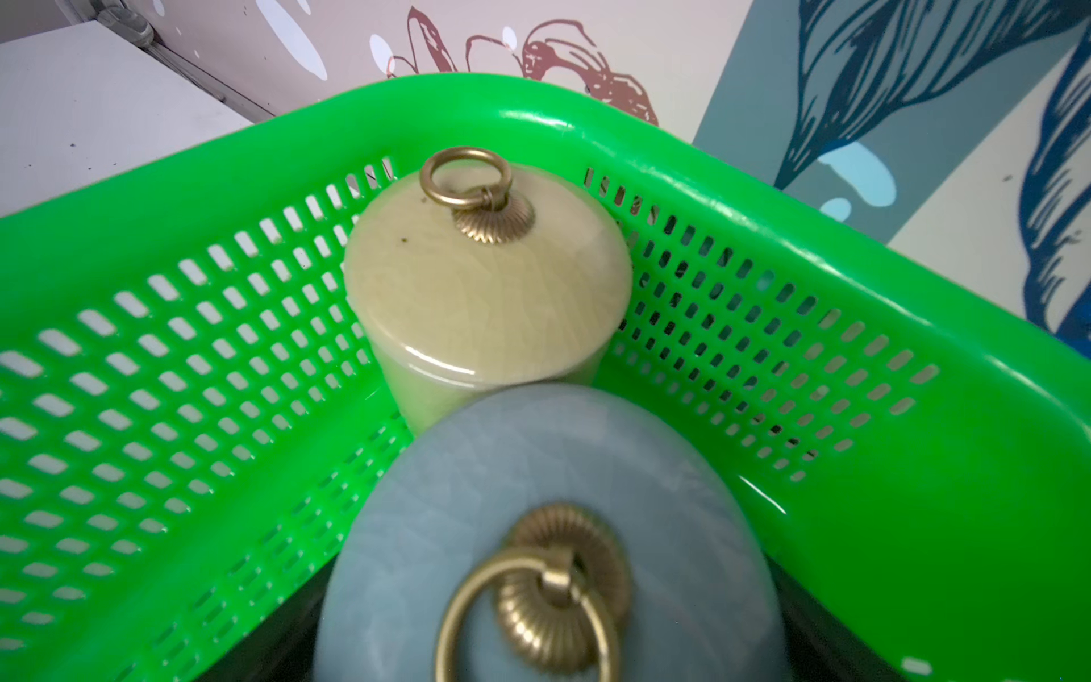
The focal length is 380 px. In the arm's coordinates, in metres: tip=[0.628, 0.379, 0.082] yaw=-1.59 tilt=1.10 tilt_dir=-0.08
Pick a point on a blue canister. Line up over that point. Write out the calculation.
Blue canister: at (551, 444)
Going straight down, the gripper lands at: (549, 555)
Offset right in the image ≈ -0.005 m
Offset up in the image ≈ 0.010 m
Image right, in the arm's axes = (cos(yaw), sin(yaw)) = (cos(-1.59), sin(-1.59)) = (-0.019, -1.000)
Image up, in the arm's axes = (-sin(yaw), cos(yaw)) = (1.000, -0.019)
Move = offset right · image right + offset up · image up = -0.005 · (-0.019, -1.000) + 0.010 · (1.000, -0.019) = (0.010, 0.005) m
Target = tip + move = (0.628, 0.379) + (0.010, 0.005) = (0.638, 0.384) m
Distance to move = √(0.010² + 0.005²) = 0.011 m
Already lined up (within 0.02 m)? 0.011 < 0.02, so yes
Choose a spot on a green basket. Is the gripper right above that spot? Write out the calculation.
Green basket: at (884, 413)
Going straight down, the gripper lands at: (549, 555)
Offset right in the image ≈ 0.111 m
Offset up in the image ≈ 0.041 m
Image right, in the arm's axes = (cos(yaw), sin(yaw)) = (cos(-1.59), sin(-1.59)) = (-0.019, -1.000)
Image up, in the arm's axes = (-sin(yaw), cos(yaw)) = (1.000, -0.019)
Move = offset right · image right + offset up · image up = 0.111 · (-0.019, -1.000) + 0.041 · (1.000, -0.019) = (0.039, -0.112) m
Target = tip + move = (0.628, 0.379) + (0.039, -0.112) = (0.667, 0.267) m
Distance to move = √(0.039² + (-0.112)²) = 0.119 m
Lined up (within 0.02 m)? 0.119 ≥ 0.02, so no
